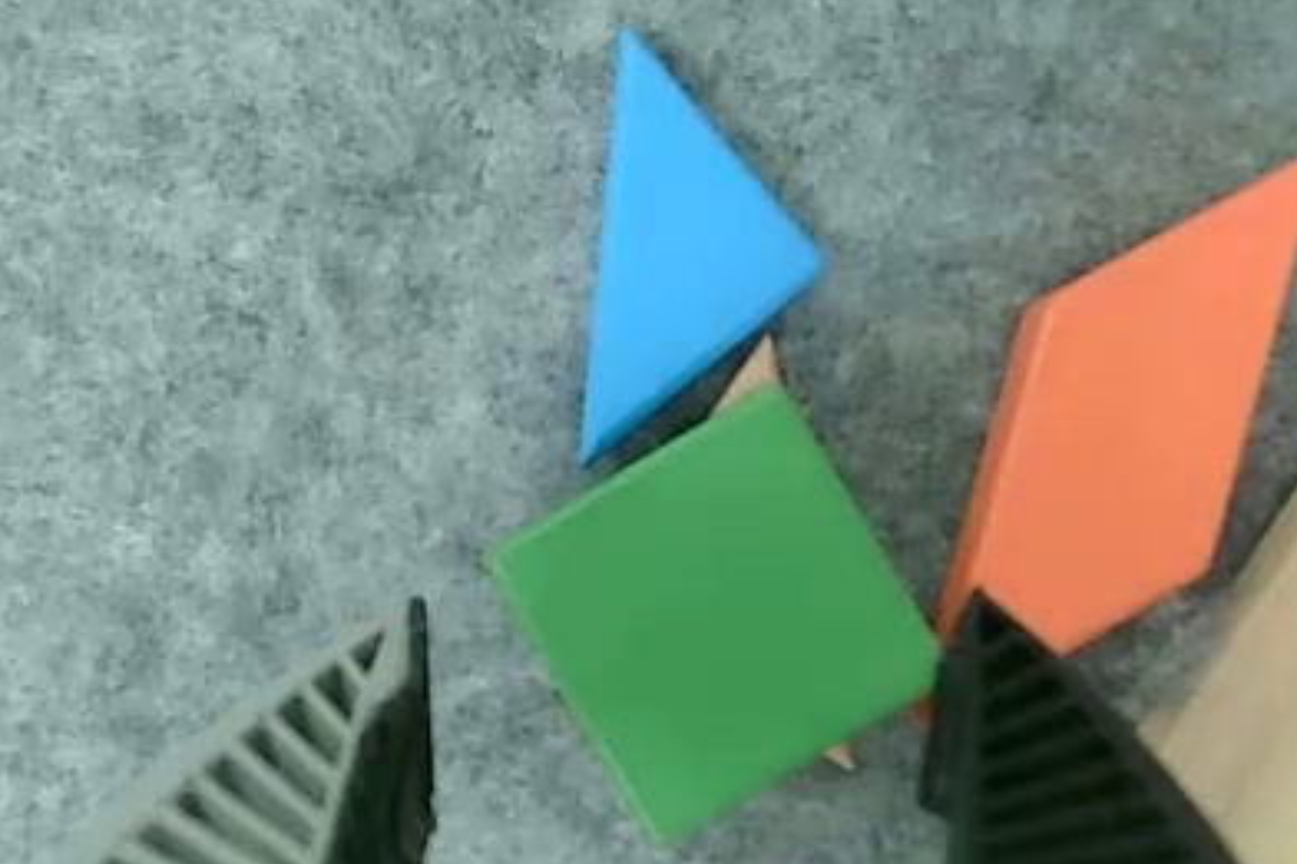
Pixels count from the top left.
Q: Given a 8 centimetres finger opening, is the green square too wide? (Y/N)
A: N
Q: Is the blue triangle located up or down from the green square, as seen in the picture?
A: up
